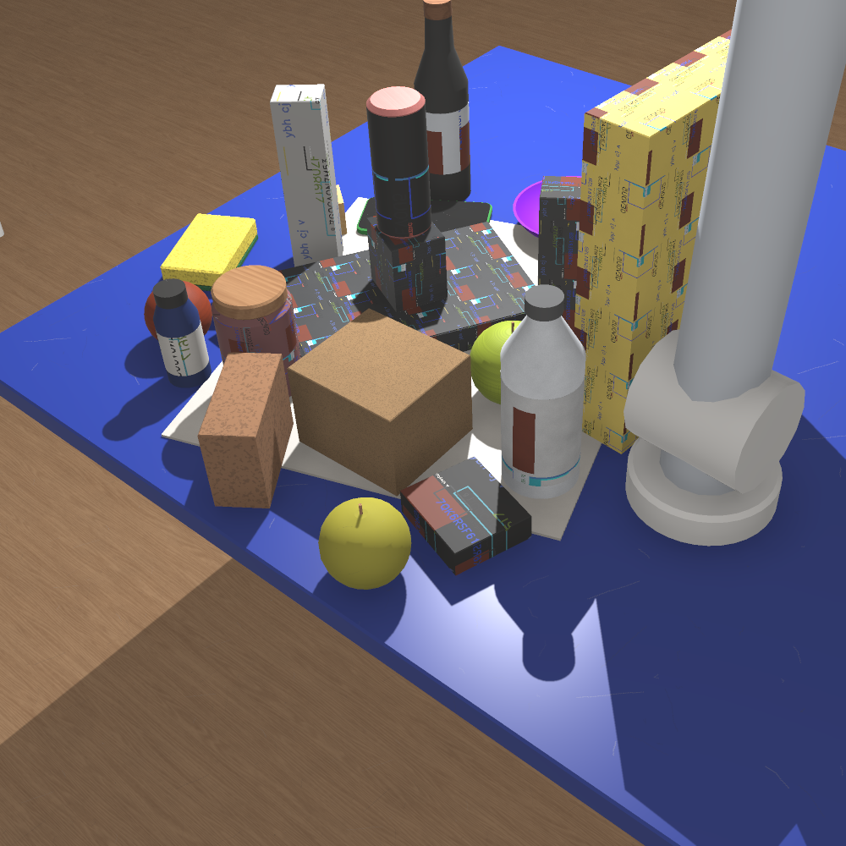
What is the distance between the sponge near (210, 249) and the spot at (478, 216), measured point to point?
approximately 30.0 cm
What is the distance between the bottle near (180, 335) and the spot at (447, 140), measured point to point?
approximately 40.6 cm
What is the distance between the spot at (480, 325) and the spot at (184, 289), measured point to point?
approximately 28.2 cm
What is the distance between the spot at (467, 344) and the spot at (661, 324), measured point to point?
approximately 23.3 cm
